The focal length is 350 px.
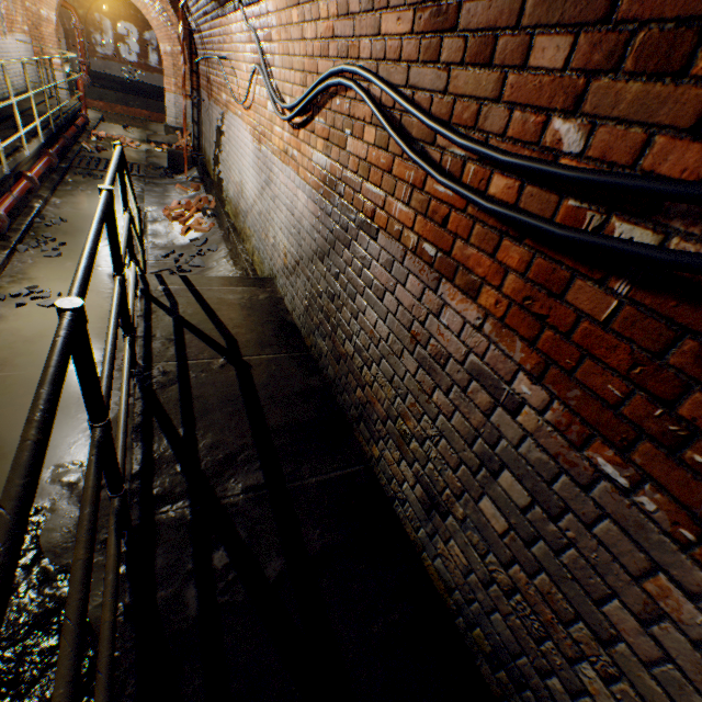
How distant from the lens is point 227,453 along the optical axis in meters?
2.19

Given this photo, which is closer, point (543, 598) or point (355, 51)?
point (543, 598)

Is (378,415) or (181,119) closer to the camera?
(378,415)

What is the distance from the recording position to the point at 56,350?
2.94ft

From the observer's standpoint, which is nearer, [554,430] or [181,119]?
[554,430]

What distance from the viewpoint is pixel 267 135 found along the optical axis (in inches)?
156

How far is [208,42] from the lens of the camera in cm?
662

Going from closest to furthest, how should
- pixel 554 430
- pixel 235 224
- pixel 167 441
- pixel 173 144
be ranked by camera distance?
pixel 554 430 < pixel 167 441 < pixel 235 224 < pixel 173 144

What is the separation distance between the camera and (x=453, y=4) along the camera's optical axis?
129 cm

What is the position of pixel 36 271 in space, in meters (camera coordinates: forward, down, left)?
(5.00, -1.13, 4.48)

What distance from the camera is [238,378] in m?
2.75

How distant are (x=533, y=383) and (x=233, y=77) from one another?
6.28m

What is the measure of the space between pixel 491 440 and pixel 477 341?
404 mm

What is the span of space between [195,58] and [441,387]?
451 inches

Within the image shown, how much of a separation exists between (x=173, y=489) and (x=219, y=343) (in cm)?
140

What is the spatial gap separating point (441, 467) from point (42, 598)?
2569mm

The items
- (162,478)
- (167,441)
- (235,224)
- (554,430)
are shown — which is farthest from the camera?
(235,224)

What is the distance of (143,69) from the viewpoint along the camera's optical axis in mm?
23594

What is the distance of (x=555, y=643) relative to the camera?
1.24 m

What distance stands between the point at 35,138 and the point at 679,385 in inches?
397

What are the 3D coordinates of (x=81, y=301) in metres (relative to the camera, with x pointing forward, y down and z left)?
(1.07, -0.15, 0.82)

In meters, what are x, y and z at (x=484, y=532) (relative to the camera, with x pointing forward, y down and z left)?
(1.50, 0.78, -0.57)

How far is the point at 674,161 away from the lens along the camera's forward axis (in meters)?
0.81
